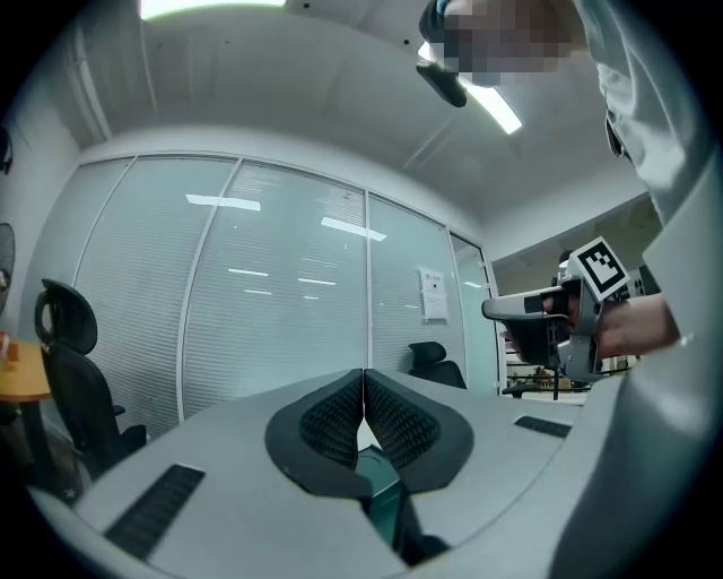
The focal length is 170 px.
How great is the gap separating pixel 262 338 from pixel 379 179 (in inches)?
72.61

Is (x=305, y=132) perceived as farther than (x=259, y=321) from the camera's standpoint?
Yes

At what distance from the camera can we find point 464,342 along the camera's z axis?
5.362ft

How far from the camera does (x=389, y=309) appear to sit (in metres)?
1.298

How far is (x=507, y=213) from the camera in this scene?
2237mm

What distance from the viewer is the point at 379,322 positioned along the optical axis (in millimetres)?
1227

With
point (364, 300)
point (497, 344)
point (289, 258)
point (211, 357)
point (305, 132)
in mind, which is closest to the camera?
point (211, 357)

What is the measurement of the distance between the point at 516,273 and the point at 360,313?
3.345 metres

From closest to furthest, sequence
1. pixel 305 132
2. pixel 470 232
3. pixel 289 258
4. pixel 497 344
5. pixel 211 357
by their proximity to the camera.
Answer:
pixel 211 357
pixel 289 258
pixel 305 132
pixel 497 344
pixel 470 232

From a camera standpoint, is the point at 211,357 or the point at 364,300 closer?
the point at 211,357

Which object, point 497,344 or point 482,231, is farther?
point 482,231

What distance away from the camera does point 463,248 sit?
2.180 metres

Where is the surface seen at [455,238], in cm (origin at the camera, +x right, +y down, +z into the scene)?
(129.6, -68.6, 212.8)

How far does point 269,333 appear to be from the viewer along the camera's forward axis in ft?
2.990

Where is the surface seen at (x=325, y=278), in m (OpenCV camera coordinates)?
(-0.242, -0.062, 1.144)

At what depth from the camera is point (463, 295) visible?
1.856 m

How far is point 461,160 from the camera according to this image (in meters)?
2.111

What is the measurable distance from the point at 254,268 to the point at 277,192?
2.094 feet

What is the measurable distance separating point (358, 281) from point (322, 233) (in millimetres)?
445

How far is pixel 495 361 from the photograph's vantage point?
1.952m

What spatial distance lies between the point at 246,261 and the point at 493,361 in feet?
9.742

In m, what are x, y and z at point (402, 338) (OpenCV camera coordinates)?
(0.322, 0.399, 1.286)

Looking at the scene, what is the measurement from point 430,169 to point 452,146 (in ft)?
1.576
